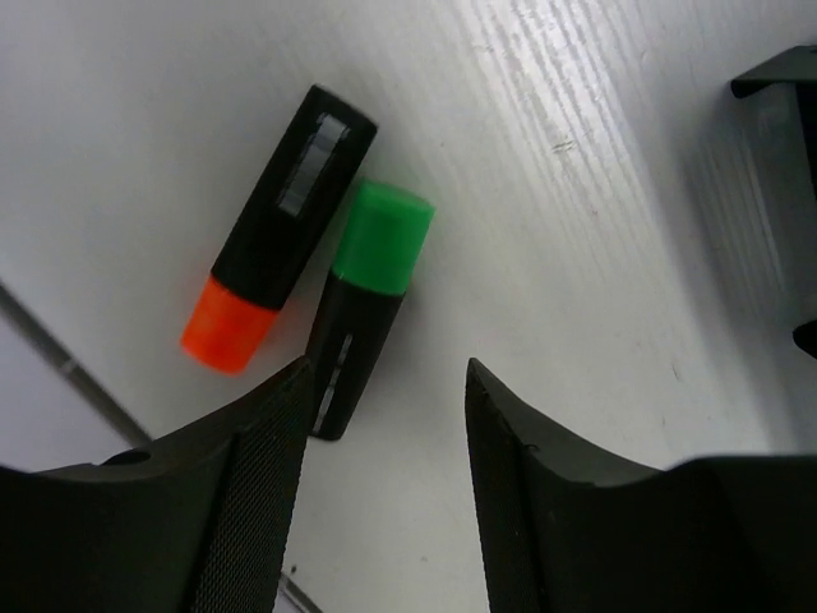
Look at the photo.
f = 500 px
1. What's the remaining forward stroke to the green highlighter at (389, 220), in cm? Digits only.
4.2
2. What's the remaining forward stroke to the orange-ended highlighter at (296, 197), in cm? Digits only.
4.7
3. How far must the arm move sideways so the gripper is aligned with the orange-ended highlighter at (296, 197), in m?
0.029 left
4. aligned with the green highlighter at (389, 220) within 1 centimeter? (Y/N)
N
